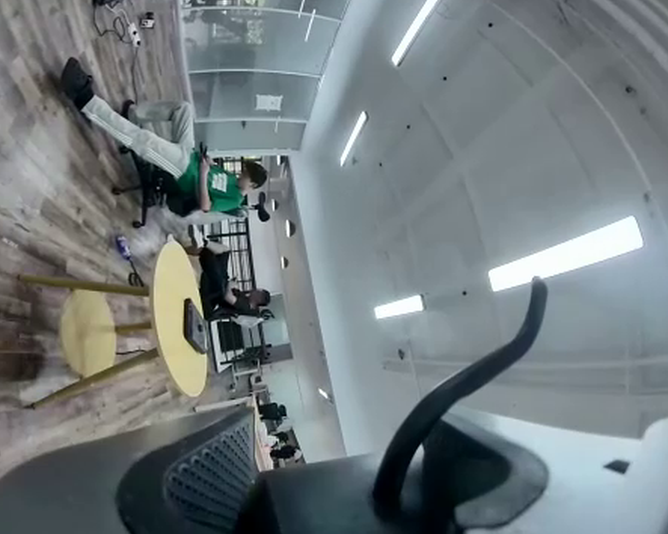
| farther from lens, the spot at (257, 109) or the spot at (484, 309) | the spot at (257, 109) |
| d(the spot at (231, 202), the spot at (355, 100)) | 4.52 meters |
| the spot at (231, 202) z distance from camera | 2.02 meters |
